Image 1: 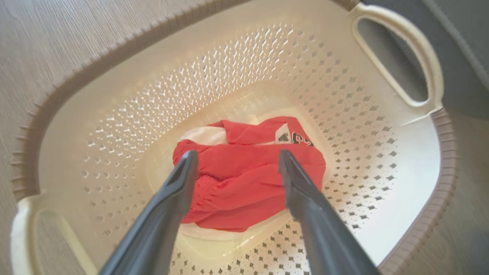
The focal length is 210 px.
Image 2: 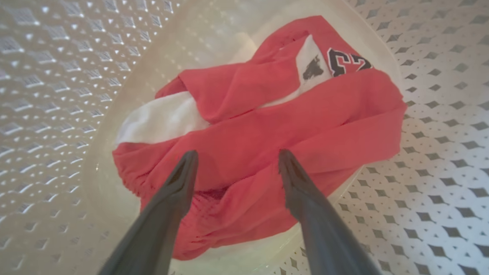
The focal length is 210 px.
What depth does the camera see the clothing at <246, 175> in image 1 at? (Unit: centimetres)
21.5 cm
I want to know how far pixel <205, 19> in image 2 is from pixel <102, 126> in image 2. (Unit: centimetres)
10.9 cm
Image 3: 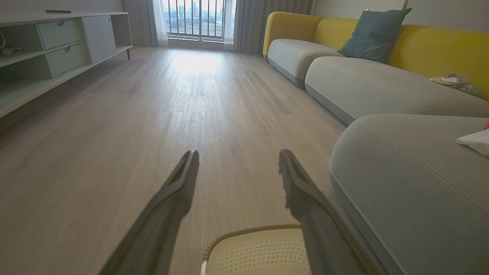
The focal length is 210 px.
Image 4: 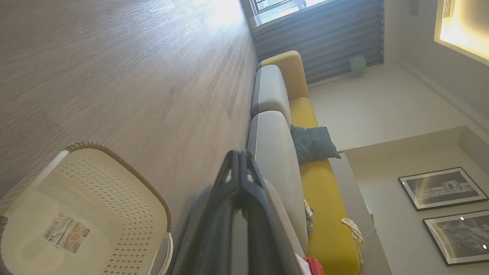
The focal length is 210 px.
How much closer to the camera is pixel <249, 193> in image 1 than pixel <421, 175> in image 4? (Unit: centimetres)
189.8 cm
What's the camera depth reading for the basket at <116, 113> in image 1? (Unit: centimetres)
17.5 cm
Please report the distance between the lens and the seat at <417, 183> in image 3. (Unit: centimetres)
44.4 cm
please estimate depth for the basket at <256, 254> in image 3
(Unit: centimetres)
51.2 cm
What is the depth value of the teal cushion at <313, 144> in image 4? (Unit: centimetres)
202.3 cm
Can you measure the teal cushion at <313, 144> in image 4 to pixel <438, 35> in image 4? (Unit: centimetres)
214.0 cm
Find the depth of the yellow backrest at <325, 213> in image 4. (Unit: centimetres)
158.6 cm
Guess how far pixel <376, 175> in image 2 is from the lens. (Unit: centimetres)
15.2 cm
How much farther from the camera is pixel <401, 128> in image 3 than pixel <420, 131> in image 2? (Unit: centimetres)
42.2 cm
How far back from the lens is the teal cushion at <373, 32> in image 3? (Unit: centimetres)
159.4 cm
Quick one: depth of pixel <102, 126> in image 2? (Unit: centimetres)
14.8 cm
